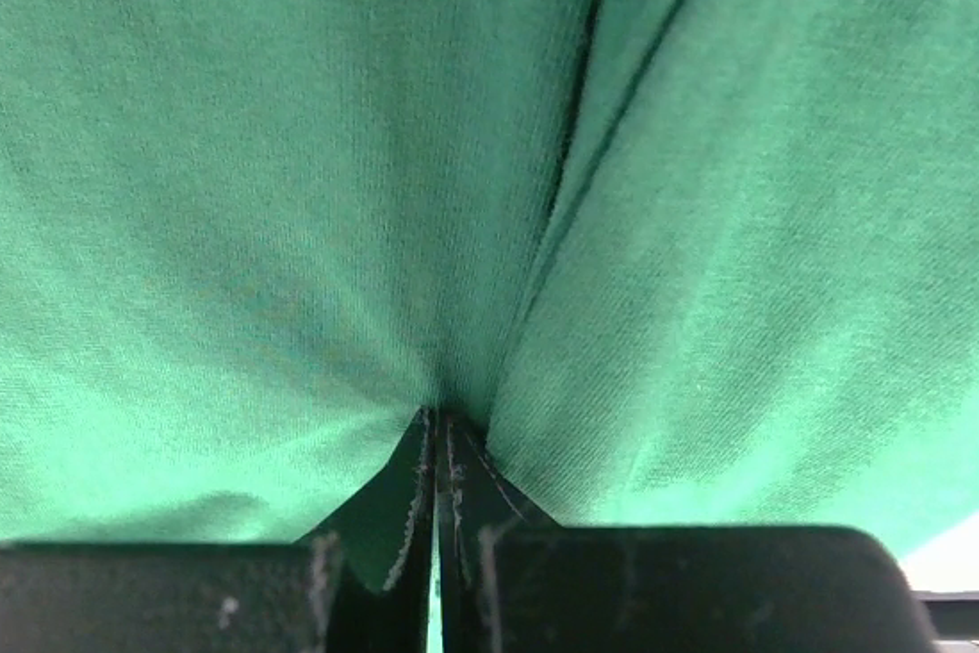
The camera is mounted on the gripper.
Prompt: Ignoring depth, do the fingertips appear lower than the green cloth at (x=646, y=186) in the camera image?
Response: yes

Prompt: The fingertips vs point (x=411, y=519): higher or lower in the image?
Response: higher

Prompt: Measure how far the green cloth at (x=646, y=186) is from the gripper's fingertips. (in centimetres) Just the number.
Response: 7.5

